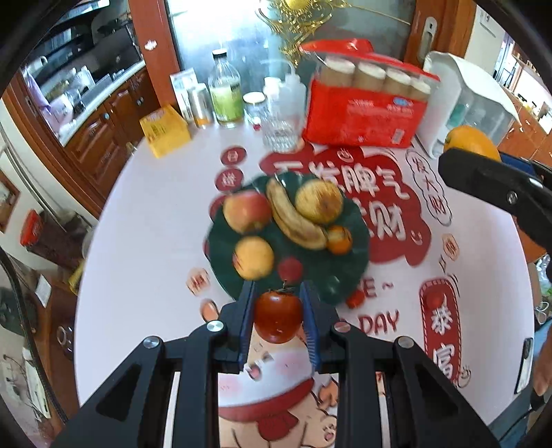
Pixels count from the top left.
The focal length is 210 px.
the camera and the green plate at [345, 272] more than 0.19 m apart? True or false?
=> True
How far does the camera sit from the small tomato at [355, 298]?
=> Roughly 26.4 cm.
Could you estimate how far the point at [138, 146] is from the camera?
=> Close to 46.4 cm.
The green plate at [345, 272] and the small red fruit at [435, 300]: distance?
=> I'd say 16.0 cm.
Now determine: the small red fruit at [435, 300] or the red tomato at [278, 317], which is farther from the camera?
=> The small red fruit is further.
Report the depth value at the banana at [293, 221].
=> That's 29.5 cm.
